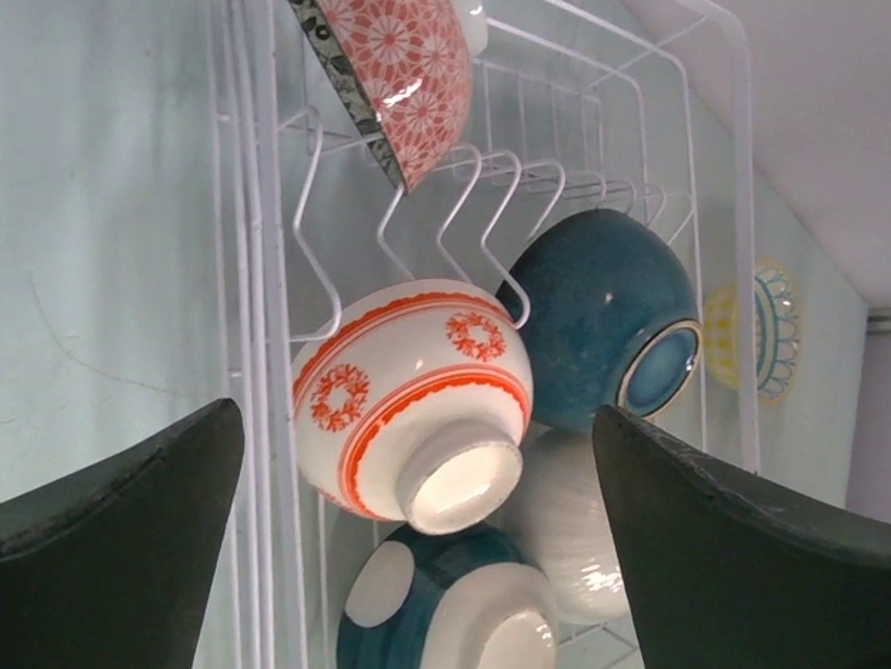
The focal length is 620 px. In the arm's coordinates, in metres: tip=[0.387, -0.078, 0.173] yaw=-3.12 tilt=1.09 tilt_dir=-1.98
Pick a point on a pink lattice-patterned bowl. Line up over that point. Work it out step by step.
Pink lattice-patterned bowl: pixel (397, 65)
Where the gripper would land: (198, 401)
Gap right in the picture ≈ 0.020 m
Gap up in the picture ≈ 0.110 m
Picture right, in the arm's axes = (cos(yaw), sin(yaw)) = (cos(-3.12), sin(-3.12)) = (-1.000, -0.022)
Picture up, in the arm's axes = (-sin(yaw), cos(yaw)) = (0.022, -1.000)
Move = gap right * picture right + gap up * picture up = 0.020 * (-1.000, -0.022) + 0.110 * (0.022, -1.000) = (-0.018, -0.110) m
Target = tip + move = (0.387, -0.078) + (-0.018, -0.110) = (0.369, -0.188) m
Length of the move = sqrt((-0.018)^2 + (-0.110)^2) = 0.111 m
Lined up to begin with (within 0.02 m)? 0.111 >= 0.02, so no
